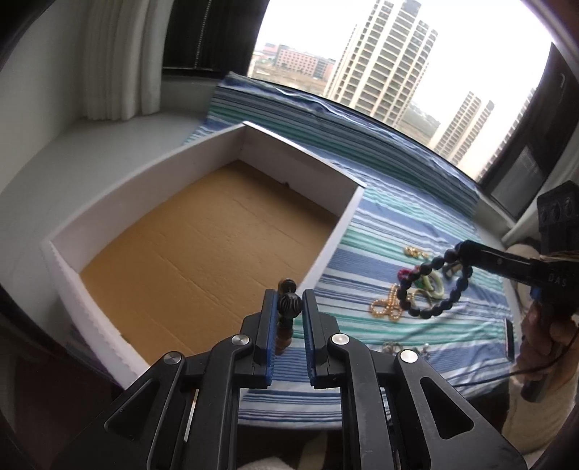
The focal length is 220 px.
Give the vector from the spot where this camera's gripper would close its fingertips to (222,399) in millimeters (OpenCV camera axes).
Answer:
(-18, 11, -81)

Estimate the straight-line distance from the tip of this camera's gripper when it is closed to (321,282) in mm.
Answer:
253

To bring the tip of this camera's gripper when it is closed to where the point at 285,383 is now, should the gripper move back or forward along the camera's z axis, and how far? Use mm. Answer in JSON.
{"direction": "forward", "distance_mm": 122}

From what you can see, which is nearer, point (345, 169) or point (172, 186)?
point (172, 186)

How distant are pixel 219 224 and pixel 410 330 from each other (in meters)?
0.409

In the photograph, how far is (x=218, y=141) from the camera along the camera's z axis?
412mm

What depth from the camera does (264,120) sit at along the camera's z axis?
647 mm

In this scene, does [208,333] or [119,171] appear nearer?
[208,333]

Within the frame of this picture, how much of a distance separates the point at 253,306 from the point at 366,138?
65.6 cm

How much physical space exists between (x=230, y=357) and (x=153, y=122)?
2.548ft

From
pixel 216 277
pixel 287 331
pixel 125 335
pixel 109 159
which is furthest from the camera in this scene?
pixel 109 159

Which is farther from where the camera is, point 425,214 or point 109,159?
point 425,214

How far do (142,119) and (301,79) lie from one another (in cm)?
60.0

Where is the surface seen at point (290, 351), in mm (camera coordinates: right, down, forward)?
(4, 156, 283)

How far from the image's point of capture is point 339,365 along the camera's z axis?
0.230 ft

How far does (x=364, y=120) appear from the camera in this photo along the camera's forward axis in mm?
691

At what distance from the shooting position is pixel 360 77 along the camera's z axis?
65.2 cm

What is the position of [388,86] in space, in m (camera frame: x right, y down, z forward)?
(0.396, -0.598, 0.656)

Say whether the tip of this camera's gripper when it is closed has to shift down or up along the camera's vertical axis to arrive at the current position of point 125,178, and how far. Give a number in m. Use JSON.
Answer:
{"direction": "up", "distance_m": 0.128}

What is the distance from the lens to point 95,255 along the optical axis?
266 millimetres

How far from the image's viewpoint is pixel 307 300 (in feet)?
0.356

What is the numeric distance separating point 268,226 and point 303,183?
13.9 centimetres

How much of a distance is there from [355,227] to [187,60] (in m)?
0.876

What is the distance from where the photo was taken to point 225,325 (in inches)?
11.02

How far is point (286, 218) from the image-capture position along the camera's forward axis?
0.438 meters

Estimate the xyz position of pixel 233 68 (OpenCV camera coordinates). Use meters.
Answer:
(-0.196, -0.634, 0.630)

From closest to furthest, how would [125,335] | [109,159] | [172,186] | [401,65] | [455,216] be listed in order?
[125,335], [172,186], [109,159], [401,65], [455,216]
